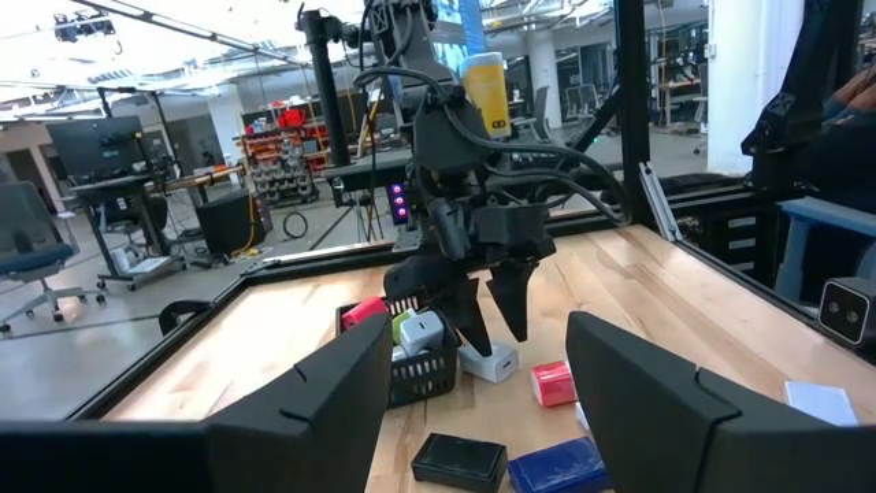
1. How far forward along the gripper's axis does the basket @ (424, 371) sit relative to the gripper's fingertips in centimeters?
The approach depth from the fingertips to the basket @ (424, 371) is about 23.5 cm.
2. What's the sideways correction so the jaws line up with the basket @ (424, 371) in centimeters?
The lateral move that lines the hand up with the basket @ (424, 371) is 2.6 cm to the left.
3. tool tip to the red charger block @ (555, 392), in tool frame
In centimeters, please.
Relative to the gripper's fingertips, the red charger block @ (555, 392) is positioned 8.1 cm to the right, 17.6 cm down and 20.3 cm forward.
